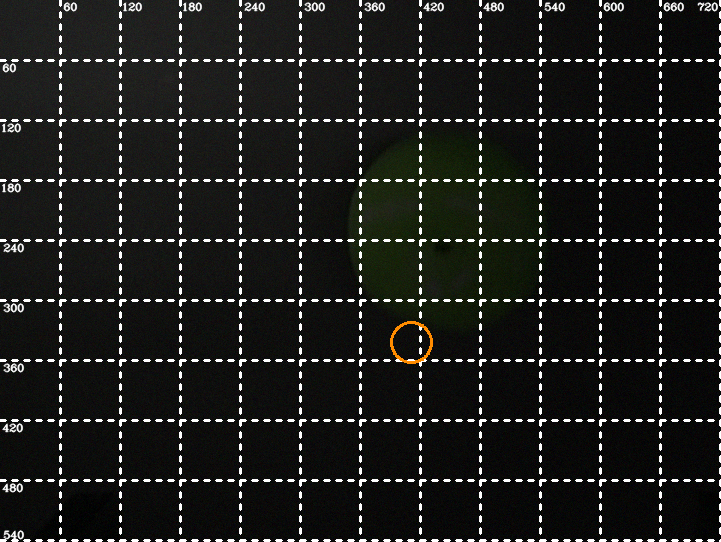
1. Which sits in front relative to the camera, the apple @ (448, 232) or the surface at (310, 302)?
The apple @ (448, 232)
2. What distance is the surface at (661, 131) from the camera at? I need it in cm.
39.6 cm
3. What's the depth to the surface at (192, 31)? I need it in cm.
40.3 cm
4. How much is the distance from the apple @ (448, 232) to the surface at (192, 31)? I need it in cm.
14.5 cm
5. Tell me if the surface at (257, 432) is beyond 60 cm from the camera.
No
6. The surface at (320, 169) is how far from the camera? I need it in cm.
41.8 cm
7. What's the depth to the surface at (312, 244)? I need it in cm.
43.1 cm
